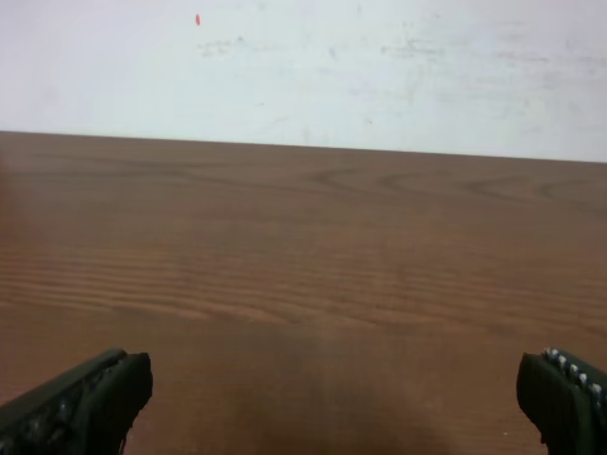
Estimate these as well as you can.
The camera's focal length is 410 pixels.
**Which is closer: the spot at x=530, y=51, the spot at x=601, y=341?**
The spot at x=601, y=341

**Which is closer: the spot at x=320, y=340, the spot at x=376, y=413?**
The spot at x=376, y=413

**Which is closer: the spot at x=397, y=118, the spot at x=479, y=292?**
The spot at x=479, y=292

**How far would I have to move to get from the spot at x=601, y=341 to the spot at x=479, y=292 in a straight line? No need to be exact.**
10 cm

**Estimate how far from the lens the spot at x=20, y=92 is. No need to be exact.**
62 cm

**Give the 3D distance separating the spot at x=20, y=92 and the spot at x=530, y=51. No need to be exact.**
71 cm

